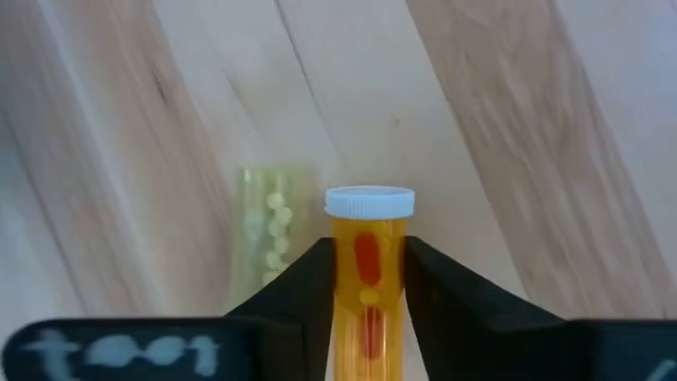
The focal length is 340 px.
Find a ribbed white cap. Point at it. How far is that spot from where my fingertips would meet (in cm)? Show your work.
Where the fingertips would meet: pixel (373, 254), depth: about 11.0 cm
Ribbed white cap: pixel (370, 201), depth: about 9.6 cm
Ahead = object depth - fingertip depth = 9.6 - 11.0 = -1.4 cm
Right of the fingertips: about -0.2 cm
Down from the fingertips: about -1.7 cm
Total distance = sqrt(ahead^2 + right^2 + down^2) = sqrt((-1.4)^2 + (-0.2)^2 + (-1.7)^2) = 2.2 cm
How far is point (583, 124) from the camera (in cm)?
11.7
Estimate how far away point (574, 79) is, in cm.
11.7
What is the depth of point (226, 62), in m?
0.130
